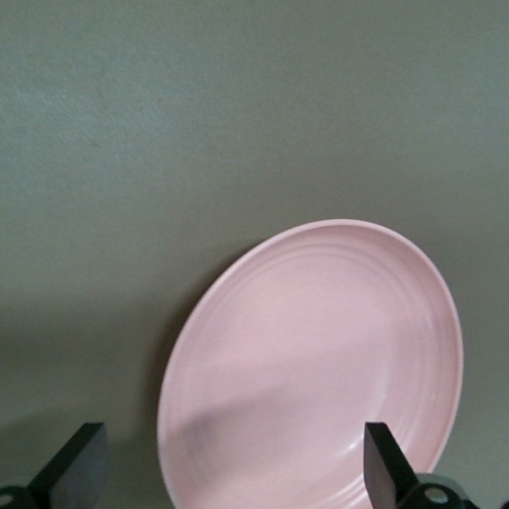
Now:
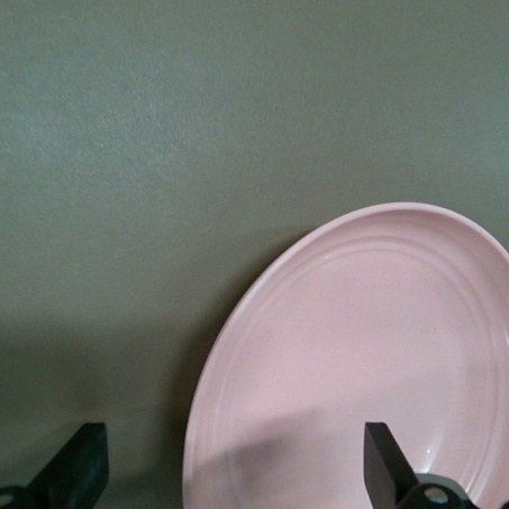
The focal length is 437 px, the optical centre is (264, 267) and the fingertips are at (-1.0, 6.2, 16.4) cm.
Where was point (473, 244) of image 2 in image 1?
[396, 247]
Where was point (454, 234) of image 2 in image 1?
[381, 241]
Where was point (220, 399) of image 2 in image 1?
[187, 380]
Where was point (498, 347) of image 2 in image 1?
[422, 326]
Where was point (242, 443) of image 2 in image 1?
[207, 412]
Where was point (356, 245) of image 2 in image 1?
[297, 253]
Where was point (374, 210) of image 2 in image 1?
[311, 226]
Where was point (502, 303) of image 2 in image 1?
[423, 292]
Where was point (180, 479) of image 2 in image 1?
[160, 442]
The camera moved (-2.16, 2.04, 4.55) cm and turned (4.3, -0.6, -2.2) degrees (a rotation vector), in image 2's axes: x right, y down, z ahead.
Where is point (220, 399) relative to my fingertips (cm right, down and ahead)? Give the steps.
In image 1: (187, 380)
Lens distortion: small
Without the rotation = (187, 380) rotated by (-4.3, 0.6, 2.2) degrees = (185, 412)
Disparity in x = 185 - 220 = -35 px
Pixels from centre = 185 - 264 = -79 px
Depth = (focal length × move right - pixels from centre × move ahead) / disparity = (437 × (-2.16) - (-79) × 4.55) / (-35) = (-943.92 - (-359.45)) / (-35) = -584.47 / (-35) = 16.7 cm
Right of the camera = (x - centre x) × depth / focal length = (220 - 264) × 16.7 / 437 = -1.7 cm
Down from the camera = (y - centre y) × depth / focal length = (399 - 267) × 16.7 / 437 = 5.0 cm
From the fingertips = (right, down, depth) - fingertips = (-1.7, 5.0, 16.7) - (-1.0, 6.2, 16.4) = (-0.7, -1.2, 0.3) cm
Between the fingers? maybe
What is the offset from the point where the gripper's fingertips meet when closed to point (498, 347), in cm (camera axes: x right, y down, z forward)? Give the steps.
In image 1: (422, 326)
Lens distortion: small
Without the rotation = (422, 326) rotated by (-4.3, 0.6, 2.2) degrees = (426, 366)
Disparity in x = 426 - 498 = -72 px
Pixels from centre = 426 - 264 = 162 px
Depth = (focal length × move right - pixels from centre × move ahead) / disparity = (437 × (-2.16) - 162 × 4.55) / (-72) = (-943.92 - 737.1) / (-72) = -1681.02 / (-72) = 23.3 cm
Right of the camera = (x - centre x) × depth / focal length = (498 - 264) × 23.3 / 437 = 12.5 cm
Down from the camera = (y - centre y) × depth / focal length = (347 - 267) × 23.3 / 437 = 4.3 cm
From the fingertips = (right, down, depth) - fingertips = (12.5, 4.3, 23.3) - (-1.0, 6.2, 16.4) = (13.5, -1.9, 6.9) cm
Between the fingers? no
